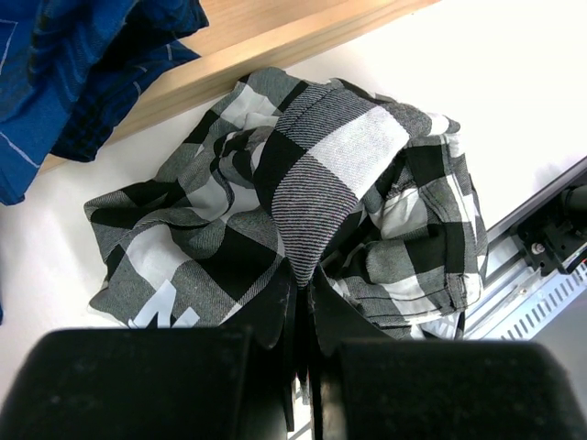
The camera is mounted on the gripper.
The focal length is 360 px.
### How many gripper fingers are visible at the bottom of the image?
There are two gripper fingers visible.

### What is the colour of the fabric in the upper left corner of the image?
The fabric in the upper left corner is blue.

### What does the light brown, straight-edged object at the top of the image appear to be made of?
It appears to be made of wood.

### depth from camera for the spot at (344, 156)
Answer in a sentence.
From where the picture was taken, the spot at (344, 156) is about 10.8 centimetres away.

